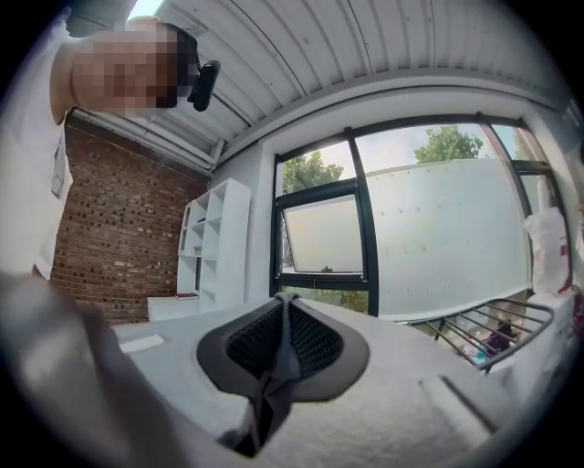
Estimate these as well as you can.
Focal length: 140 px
Is the point at (276, 240) less than 310 cm from the camera?
Yep
At what distance from the camera does the point at (328, 168) appear (cm)? Just the number.
134
How far are the point at (338, 217) and the point at (182, 298) from each other (cm)? Just the number.
189
What depth does the camera see the point at (338, 217) at (cm)? Just the number.
127
distance from camera to the point at (377, 166) (cm)? Just the number.
107
i need the depth for the point at (353, 225)
Measure in cm. Just the number.
120
What is the Euclidean distance between the point at (276, 240) and the point at (353, 225) (cm)? Just the number.
77
From the camera's point of view, is the point at (182, 298) more than 50 cm away?
Yep
